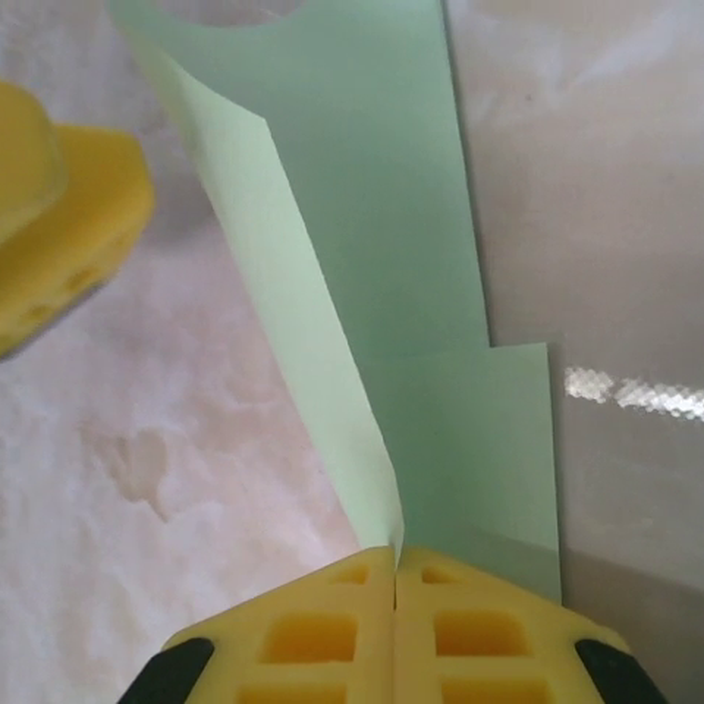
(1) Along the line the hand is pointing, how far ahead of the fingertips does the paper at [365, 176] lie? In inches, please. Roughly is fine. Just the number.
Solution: 2
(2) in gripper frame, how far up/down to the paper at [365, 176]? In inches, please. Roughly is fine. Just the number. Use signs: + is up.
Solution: 2
